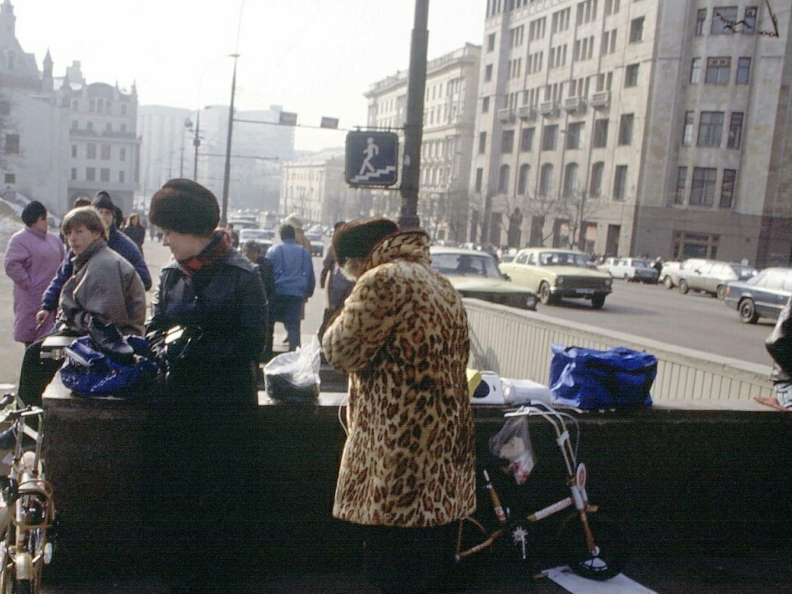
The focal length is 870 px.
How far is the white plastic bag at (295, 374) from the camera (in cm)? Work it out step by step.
Edges: (311, 337), (311, 403)
Real span: about 34.4 cm
Span in the image = 403 - 337 = 66 px
Depth = focal length * real span / span in the image = 870 * 34.4 / 66 = 453.5 cm
